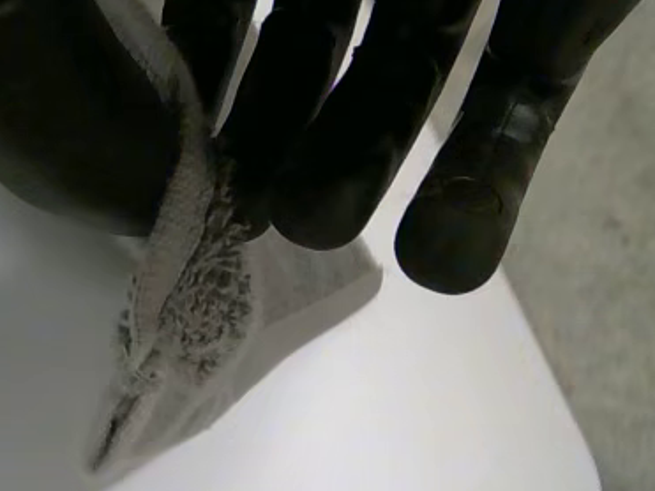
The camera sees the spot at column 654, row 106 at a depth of 0.633 m.
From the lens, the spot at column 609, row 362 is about 0.689 m away.
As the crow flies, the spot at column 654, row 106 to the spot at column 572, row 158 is 0.074 m.
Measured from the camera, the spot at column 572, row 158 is 0.669 m away.
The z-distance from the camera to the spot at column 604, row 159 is 0.657 m.
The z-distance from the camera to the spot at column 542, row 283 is 0.703 m.
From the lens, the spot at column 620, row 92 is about 0.642 m away.
